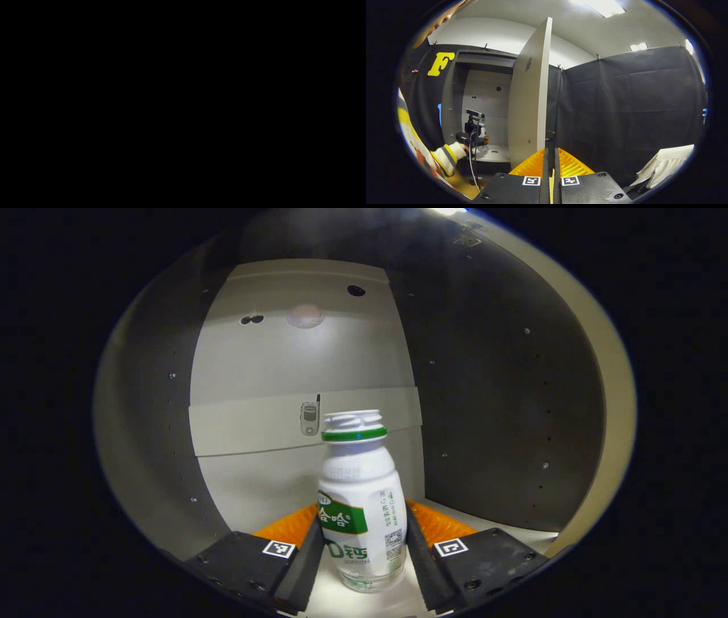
Prompt: Find the distance between point (559, 89) and the camera.
(A) 1286 mm (B) 157 mm (C) 638 mm (D) 316 mm
Response: (A) 1286 mm

Prompt: Give an estimate of the distance between point (575, 163) and point (567, 105).
(A) 2117 mm (B) 1073 mm (C) 544 mm (D) 275 mm
Response: (B) 1073 mm

Prompt: What's the distance to point (567, 105) from the camera position?
(A) 4378 mm (B) 2232 mm (C) 1138 mm
Response: (C) 1138 mm

